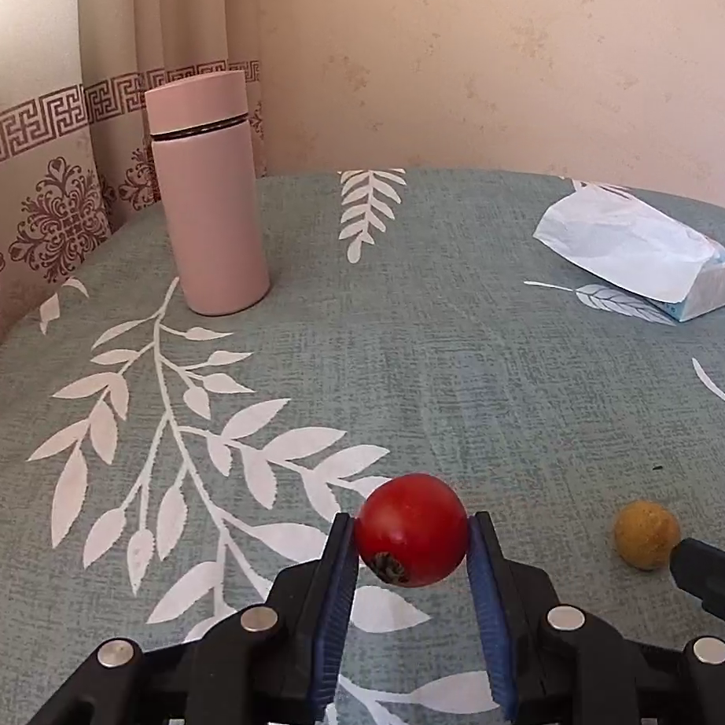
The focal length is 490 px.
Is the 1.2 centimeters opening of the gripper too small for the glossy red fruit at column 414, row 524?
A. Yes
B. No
A
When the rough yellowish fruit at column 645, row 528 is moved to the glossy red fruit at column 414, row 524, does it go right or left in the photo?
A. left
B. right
A
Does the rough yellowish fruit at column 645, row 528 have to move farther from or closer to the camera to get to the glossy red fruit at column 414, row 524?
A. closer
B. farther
A
